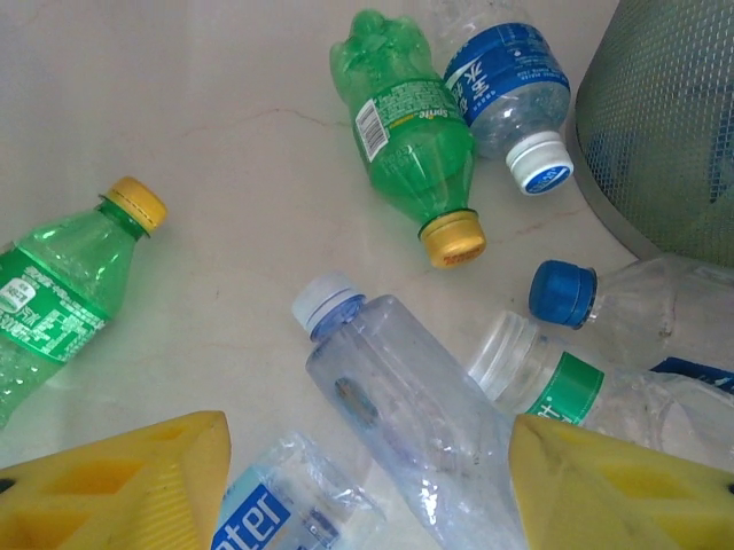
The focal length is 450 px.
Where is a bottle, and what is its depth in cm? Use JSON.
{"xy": [414, 138], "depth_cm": 22.5}
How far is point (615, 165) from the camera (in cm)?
24.2
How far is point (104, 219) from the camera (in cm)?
22.7
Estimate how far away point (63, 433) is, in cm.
22.4
